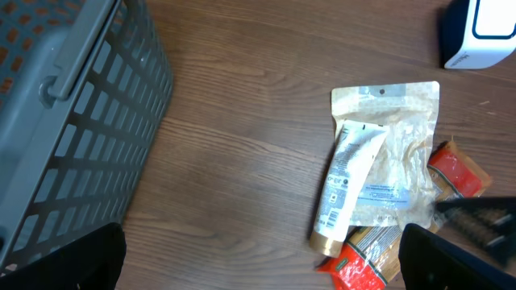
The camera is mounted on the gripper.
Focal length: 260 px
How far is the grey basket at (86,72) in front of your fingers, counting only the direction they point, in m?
0.118 meters
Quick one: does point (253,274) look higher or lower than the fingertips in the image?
lower
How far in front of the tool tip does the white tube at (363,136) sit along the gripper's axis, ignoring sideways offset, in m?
0.302 meters
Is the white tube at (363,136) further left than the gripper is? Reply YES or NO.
NO
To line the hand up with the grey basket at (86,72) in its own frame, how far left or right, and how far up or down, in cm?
12.3 centimeters left, 3.8 centimeters up
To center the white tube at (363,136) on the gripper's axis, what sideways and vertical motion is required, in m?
0.161 meters right, 0.094 meters down
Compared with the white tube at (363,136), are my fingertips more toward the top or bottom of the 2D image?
bottom
